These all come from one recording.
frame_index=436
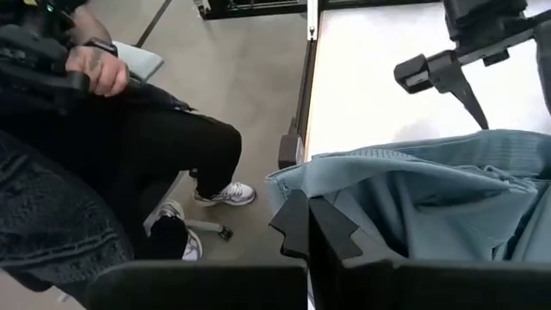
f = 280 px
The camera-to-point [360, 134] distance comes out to 42.7 cm.
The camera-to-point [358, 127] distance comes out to 43.7 cm.
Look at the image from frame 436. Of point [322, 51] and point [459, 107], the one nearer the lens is point [459, 107].
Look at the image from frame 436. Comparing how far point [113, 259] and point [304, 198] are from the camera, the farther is point [113, 259].
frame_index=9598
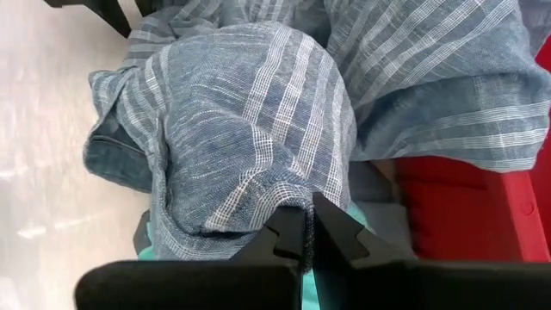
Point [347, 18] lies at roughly 24.5 cm from the camera.
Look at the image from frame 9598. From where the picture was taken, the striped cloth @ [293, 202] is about 8.9 cm away.
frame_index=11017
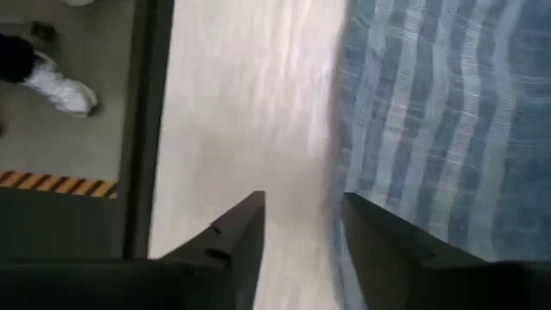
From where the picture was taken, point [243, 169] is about 14.3 cm away.
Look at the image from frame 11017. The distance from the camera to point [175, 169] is 14.3 cm.
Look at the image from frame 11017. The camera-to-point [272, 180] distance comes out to 14.3 cm.
